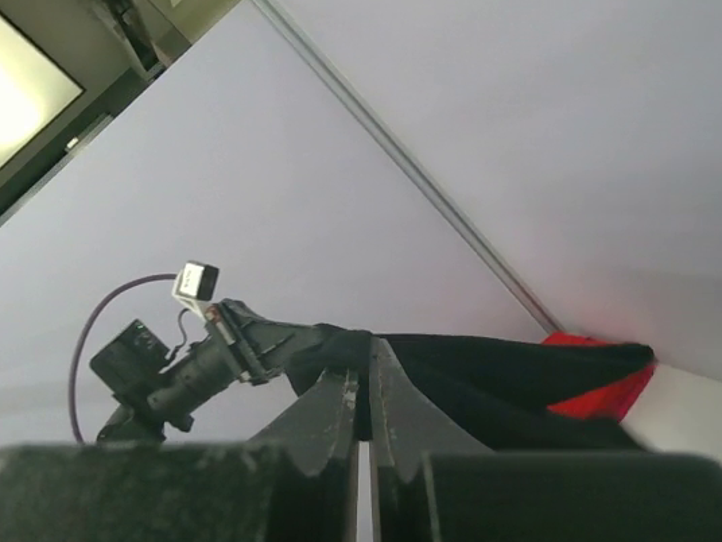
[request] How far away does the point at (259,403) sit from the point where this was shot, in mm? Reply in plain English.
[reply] Looks like 991 mm.
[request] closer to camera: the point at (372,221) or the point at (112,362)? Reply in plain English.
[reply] The point at (112,362) is nearer.
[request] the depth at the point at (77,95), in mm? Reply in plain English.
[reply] The camera is 2709 mm from the point at (77,95).
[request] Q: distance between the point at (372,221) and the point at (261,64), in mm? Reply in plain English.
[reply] They're about 345 mm apart.
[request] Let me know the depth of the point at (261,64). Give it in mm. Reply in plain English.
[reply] Around 943 mm.
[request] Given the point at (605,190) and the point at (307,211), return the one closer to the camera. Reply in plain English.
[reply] The point at (605,190), I think.
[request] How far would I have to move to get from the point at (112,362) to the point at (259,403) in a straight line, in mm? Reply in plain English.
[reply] Best guess: 449 mm.
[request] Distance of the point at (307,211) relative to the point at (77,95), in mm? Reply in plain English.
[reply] Straight line: 2323 mm.
